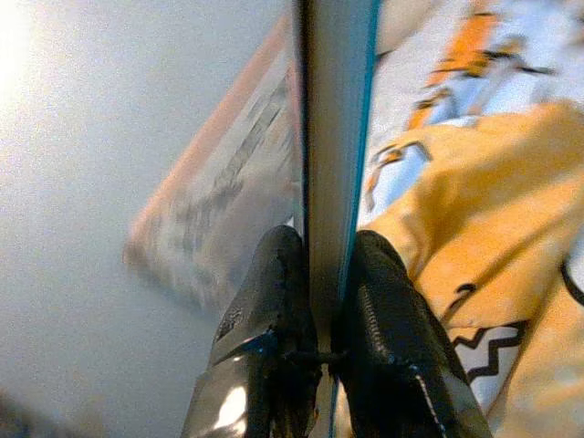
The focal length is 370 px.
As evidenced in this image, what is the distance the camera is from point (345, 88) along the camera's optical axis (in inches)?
2.35

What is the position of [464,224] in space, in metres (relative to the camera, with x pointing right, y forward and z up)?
(0.143, 0.303, -0.006)

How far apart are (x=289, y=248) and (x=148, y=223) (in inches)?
33.44

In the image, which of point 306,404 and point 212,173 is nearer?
point 306,404

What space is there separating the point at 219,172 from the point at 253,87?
22.1cm

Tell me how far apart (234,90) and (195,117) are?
0.372 feet

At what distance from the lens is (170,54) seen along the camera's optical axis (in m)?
0.837

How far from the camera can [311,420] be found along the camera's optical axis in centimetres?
6.9

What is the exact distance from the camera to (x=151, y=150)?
2.783 ft

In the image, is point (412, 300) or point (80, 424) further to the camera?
point (80, 424)

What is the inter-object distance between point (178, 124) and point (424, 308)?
0.870 m

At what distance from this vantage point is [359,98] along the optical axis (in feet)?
0.197

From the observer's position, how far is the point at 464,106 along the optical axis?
505 millimetres

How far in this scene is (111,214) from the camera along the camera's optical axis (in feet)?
2.766

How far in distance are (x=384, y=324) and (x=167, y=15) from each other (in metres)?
0.947

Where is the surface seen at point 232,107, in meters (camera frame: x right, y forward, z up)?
(-0.141, 0.882, 0.264)

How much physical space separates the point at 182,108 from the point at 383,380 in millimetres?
885

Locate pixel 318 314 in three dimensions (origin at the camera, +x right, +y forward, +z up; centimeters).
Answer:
(0.6, 8.1, -2.1)

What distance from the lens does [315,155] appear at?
63 millimetres

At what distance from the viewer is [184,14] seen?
32.90 inches

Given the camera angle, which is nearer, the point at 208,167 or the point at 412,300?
the point at 412,300
